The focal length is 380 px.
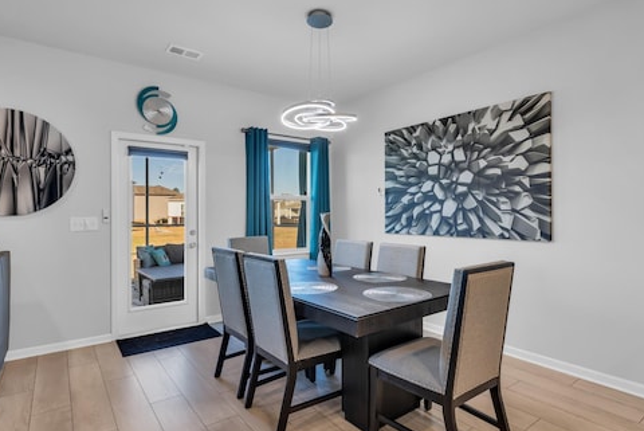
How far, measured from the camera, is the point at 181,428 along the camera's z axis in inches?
84.2

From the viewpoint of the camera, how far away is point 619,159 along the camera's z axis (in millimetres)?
2577

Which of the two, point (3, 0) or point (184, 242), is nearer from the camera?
point (3, 0)

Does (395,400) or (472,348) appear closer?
(472,348)

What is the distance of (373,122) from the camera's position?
177 inches

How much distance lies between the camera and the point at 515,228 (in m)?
3.11

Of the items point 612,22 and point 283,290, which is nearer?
point 283,290

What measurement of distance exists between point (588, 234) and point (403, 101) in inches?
87.2

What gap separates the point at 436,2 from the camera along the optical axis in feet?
8.62

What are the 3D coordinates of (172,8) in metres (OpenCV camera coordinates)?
(-1.07, -1.48, 2.72)

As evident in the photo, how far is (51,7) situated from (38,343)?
2.67m

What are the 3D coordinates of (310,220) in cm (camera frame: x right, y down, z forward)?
(-15, 7, 499)

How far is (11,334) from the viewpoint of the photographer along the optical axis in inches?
124

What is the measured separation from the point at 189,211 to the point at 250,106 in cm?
141

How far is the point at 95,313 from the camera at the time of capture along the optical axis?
3.53 m

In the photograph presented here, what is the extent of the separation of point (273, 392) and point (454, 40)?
10.2 feet

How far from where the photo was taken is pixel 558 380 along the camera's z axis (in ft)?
8.96

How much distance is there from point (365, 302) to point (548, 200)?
73.3 inches

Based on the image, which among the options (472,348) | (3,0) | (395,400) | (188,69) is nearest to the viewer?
(472,348)

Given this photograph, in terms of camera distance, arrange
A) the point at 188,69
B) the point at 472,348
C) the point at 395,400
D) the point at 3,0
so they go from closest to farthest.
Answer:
the point at 472,348
the point at 395,400
the point at 3,0
the point at 188,69

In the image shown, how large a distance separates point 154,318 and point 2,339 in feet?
4.21

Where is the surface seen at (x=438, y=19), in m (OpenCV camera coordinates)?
(0.88, -1.48, 2.86)

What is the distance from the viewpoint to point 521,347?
10.3ft
